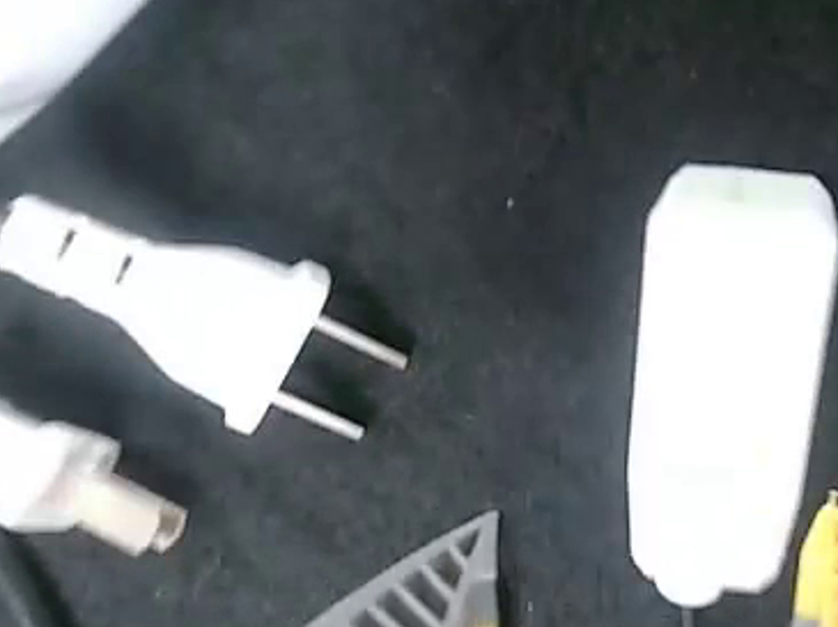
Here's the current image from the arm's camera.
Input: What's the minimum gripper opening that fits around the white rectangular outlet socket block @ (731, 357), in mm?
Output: Somewhere near 22 mm.
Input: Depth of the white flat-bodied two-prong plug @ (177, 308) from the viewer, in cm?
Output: 13 cm from the camera.
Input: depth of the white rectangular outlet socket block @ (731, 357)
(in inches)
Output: Roughly 5 in.
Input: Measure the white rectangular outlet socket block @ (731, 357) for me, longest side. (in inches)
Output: It's about 2 in long.
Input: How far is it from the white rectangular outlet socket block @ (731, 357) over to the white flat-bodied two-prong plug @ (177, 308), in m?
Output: Roughly 0.07 m.
